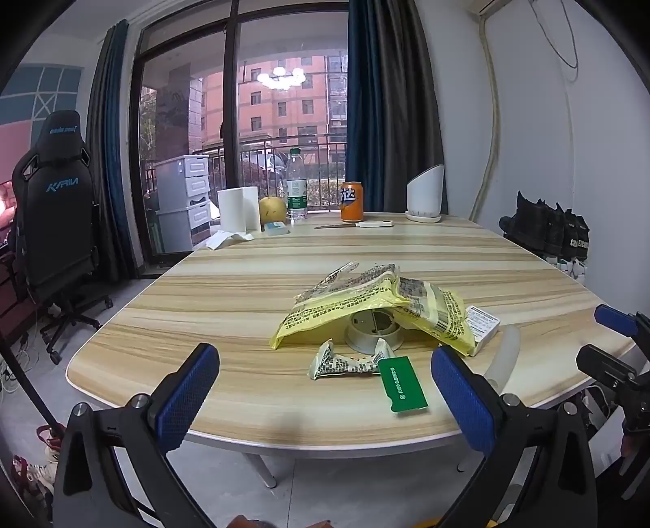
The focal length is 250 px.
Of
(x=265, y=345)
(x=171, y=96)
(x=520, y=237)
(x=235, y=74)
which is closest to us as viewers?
(x=265, y=345)

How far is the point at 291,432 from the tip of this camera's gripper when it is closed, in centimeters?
6.6

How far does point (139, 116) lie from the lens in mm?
1325

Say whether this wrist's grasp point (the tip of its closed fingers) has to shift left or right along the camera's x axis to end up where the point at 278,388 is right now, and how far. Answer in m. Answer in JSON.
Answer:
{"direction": "left", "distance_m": 0.034}

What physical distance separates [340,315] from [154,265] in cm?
223.5

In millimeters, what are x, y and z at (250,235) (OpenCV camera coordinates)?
(-170, -96, 554)

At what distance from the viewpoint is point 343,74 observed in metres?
1.30

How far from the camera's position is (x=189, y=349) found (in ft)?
0.68

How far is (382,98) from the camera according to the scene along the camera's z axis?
3.549ft

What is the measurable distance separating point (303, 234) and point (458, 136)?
1365 mm

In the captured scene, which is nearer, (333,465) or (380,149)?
(333,465)

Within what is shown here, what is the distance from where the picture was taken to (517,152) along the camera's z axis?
3.479 ft

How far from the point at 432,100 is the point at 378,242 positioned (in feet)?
4.10

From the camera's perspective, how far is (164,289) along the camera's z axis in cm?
32.5

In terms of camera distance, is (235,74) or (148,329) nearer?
(148,329)

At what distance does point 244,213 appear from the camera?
595 millimetres

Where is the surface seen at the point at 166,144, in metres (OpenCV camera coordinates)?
(-1.326, -1.118, 1.587)

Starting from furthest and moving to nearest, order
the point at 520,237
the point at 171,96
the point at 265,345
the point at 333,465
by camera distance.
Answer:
the point at 171,96 → the point at 520,237 → the point at 333,465 → the point at 265,345

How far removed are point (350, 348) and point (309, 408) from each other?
74 mm

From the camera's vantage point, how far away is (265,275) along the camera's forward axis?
14.46 inches

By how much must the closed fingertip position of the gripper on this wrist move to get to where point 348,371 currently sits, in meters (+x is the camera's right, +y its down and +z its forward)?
(0.018, 0.034, 0.044)

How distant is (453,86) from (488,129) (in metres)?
0.36

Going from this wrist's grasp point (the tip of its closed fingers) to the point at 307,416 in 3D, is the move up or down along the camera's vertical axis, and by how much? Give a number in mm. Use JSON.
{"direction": "down", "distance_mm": 57}

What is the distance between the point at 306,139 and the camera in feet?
5.16

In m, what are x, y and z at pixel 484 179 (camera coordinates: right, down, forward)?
(1.059, -0.650, 1.322)

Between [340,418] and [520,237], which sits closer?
[340,418]

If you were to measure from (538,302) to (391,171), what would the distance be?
115.8cm
